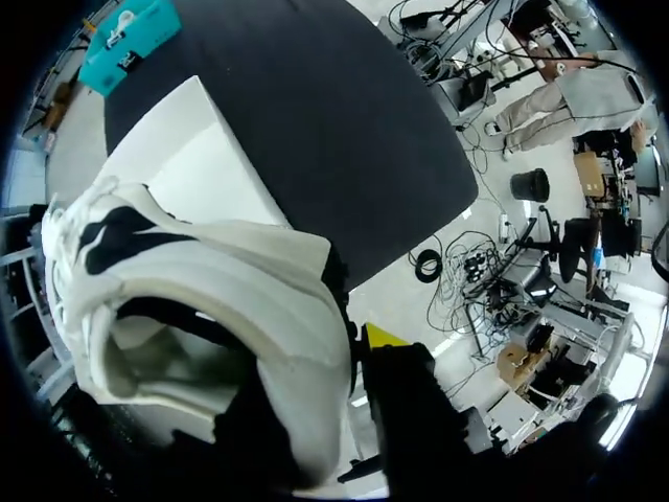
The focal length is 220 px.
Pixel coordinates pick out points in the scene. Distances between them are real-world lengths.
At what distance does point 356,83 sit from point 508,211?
1.594 metres

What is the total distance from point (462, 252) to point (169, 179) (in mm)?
1489

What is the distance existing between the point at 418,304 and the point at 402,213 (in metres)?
1.063

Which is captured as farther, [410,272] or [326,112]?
[410,272]

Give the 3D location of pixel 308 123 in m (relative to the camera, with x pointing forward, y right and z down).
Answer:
(0.344, -0.052, -0.216)

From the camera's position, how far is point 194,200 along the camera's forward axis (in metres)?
0.326

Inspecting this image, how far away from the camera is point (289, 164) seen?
0.349m

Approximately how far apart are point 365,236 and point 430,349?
1.379 metres

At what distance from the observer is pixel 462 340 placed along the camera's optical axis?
140.1 centimetres

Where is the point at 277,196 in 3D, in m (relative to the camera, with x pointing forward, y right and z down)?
(0.353, -0.102, -0.085)

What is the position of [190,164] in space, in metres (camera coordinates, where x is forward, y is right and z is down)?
(0.315, -0.269, -0.149)

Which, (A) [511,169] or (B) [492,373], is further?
(B) [492,373]

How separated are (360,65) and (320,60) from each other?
0.082 metres

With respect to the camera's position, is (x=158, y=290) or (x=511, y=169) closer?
(x=158, y=290)

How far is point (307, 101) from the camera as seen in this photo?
0.337 m

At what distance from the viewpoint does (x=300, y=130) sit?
34.3 cm

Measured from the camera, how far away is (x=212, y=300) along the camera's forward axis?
65 mm

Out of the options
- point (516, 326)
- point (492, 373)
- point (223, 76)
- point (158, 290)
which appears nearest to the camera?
point (158, 290)

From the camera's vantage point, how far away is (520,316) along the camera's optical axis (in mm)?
1207

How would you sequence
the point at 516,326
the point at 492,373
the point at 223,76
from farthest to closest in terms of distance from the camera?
1. the point at 492,373
2. the point at 516,326
3. the point at 223,76

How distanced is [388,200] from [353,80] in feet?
0.833

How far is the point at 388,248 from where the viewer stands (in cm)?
39.4

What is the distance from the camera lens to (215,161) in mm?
323
